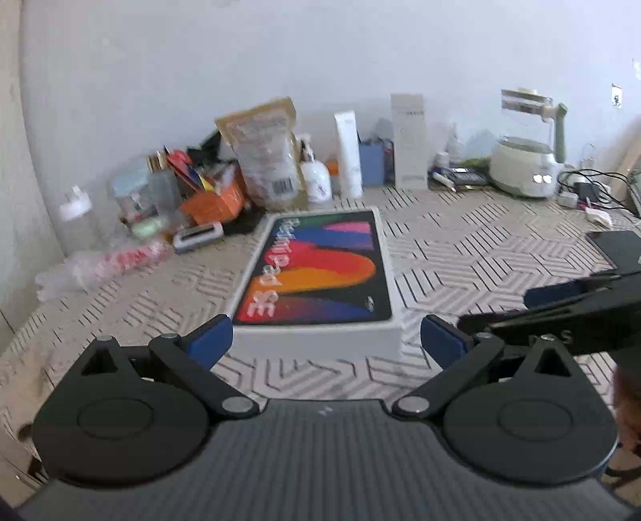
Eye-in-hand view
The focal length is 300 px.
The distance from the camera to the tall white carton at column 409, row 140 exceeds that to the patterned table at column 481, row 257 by 0.187 meters.
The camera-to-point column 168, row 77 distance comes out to 0.584 meters.
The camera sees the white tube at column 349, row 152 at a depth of 0.579 meters.
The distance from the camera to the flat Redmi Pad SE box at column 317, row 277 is 0.327 meters.
